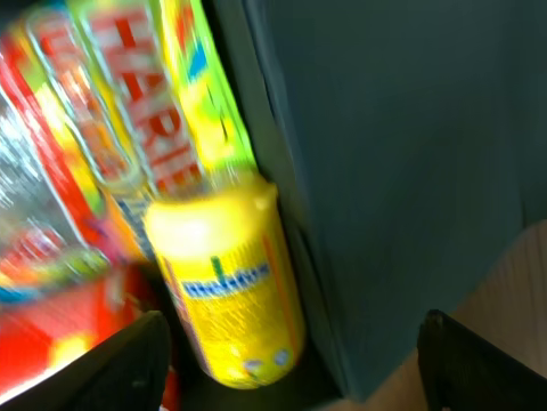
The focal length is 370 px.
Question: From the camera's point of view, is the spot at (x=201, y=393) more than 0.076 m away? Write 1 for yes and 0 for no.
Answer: 1

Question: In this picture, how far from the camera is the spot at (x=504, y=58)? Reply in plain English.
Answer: 0.214 m, roughly.

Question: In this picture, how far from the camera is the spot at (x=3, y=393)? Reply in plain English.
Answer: Somewhere near 0.136 m.

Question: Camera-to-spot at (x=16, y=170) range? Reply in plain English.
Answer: I'd estimate 0.153 m.

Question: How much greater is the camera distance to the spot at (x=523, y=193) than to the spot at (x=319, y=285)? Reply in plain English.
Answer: By about 0.090 m.

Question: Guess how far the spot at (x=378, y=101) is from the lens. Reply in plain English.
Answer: It's 0.157 m away.

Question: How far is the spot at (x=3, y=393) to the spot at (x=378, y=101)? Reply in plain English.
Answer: approx 0.182 m

